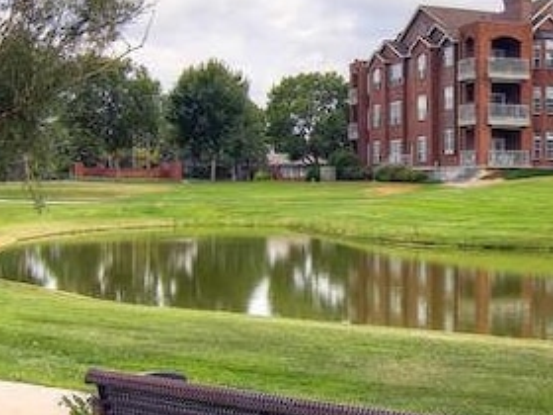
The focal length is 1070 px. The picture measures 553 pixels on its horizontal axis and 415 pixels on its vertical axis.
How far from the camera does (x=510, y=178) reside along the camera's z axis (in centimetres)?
6097

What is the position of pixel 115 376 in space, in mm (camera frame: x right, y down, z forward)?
(-847, 899, 5894)

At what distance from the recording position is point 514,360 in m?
12.4

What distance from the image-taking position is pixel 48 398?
934cm

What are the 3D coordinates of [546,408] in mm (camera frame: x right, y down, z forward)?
(2357, 1762, 9220)

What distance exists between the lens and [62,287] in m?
26.0

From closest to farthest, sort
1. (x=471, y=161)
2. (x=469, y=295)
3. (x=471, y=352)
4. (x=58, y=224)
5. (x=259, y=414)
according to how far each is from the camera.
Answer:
(x=259, y=414)
(x=471, y=352)
(x=469, y=295)
(x=58, y=224)
(x=471, y=161)

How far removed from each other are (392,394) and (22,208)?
141ft

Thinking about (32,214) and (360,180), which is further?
(360,180)

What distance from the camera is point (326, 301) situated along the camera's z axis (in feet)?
75.8

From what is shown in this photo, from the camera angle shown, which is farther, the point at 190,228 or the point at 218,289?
the point at 190,228

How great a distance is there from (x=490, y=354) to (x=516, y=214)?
31.2 m

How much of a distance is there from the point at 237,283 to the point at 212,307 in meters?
4.21

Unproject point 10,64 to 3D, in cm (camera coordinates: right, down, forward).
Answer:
(-571, -312, 2408)

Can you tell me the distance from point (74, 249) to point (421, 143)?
3955 centimetres

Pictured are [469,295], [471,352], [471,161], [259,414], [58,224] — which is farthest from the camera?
[471,161]

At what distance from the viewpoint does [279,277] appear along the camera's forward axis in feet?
91.3

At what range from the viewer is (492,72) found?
6475 centimetres

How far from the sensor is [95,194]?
67053mm

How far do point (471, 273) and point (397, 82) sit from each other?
49163mm

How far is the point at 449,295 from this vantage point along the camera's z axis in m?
23.8

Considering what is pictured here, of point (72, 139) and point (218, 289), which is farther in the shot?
point (72, 139)

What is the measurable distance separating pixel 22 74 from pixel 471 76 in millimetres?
45078
